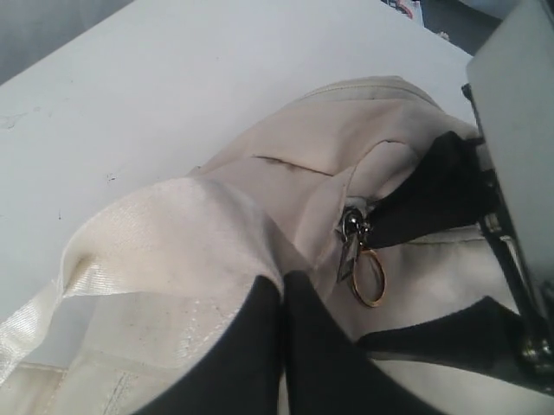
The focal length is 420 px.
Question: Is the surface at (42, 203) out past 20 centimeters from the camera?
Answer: Yes

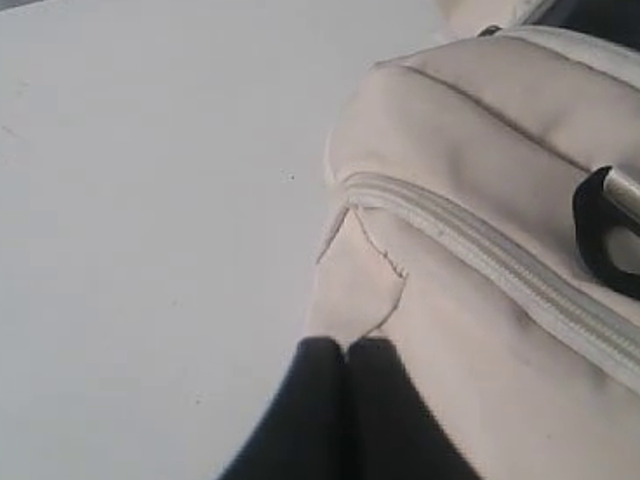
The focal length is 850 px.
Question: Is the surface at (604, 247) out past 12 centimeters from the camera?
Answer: Yes

